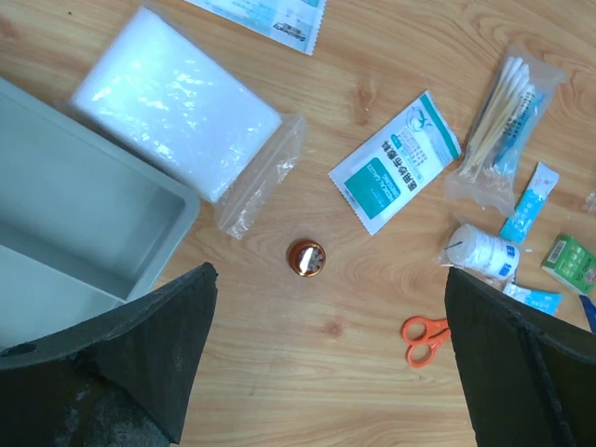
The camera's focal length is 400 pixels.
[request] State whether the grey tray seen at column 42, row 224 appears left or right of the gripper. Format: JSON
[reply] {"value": "left"}
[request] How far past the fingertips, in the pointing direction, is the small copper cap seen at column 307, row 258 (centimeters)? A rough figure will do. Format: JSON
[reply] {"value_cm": 8}
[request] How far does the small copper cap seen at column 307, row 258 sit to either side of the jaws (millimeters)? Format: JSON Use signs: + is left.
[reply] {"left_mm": 16}
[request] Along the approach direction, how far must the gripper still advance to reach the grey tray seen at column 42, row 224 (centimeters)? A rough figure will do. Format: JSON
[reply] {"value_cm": 6}
